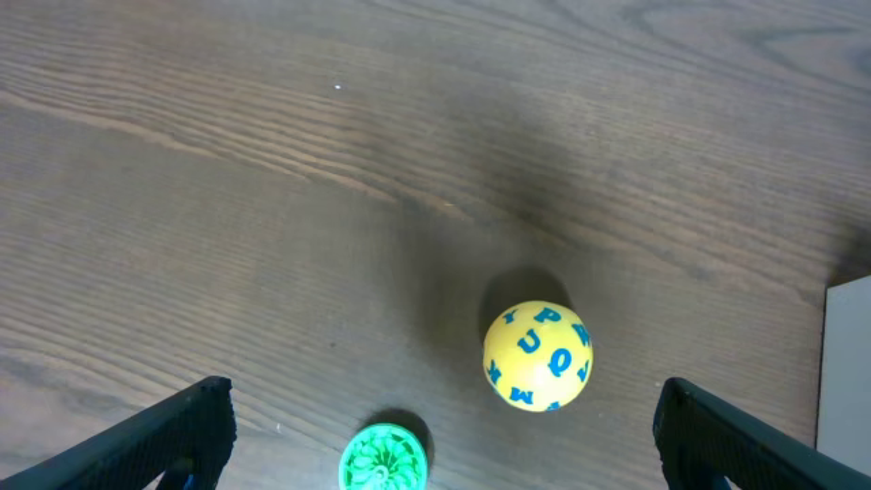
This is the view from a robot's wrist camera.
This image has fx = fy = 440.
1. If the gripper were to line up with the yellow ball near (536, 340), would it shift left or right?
right
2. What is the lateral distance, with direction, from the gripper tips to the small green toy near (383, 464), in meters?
left 0.032 meters
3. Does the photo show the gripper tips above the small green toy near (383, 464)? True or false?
true
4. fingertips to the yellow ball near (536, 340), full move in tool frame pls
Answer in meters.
right 0.055 meters / down 0.082 meters / forward 0.125 meters
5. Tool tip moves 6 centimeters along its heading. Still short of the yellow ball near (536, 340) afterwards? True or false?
true
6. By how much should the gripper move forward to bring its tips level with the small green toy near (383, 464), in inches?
4.1 inches
